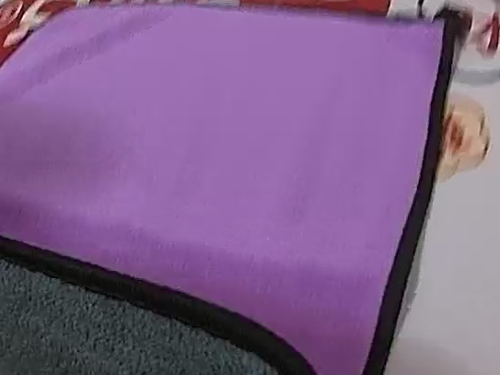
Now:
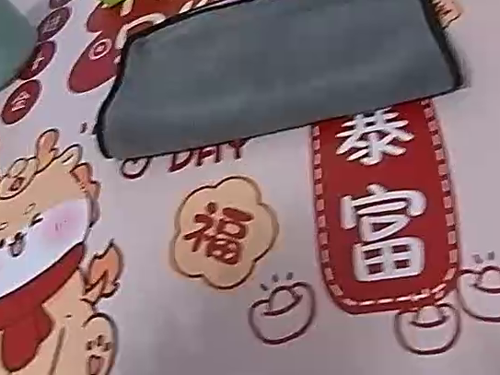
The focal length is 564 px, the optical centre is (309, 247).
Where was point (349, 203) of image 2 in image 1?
out of view
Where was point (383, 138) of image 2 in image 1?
hidden
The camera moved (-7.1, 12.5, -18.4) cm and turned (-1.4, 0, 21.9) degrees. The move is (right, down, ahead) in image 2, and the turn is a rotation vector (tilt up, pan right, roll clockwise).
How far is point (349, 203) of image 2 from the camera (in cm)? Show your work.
Match in image 1: out of view, so can't triangulate
Estimated depth ≈ 38.9 cm
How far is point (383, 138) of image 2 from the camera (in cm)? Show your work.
Match in image 1: hidden, so can't triangulate
Estimated depth ≈ 40.8 cm
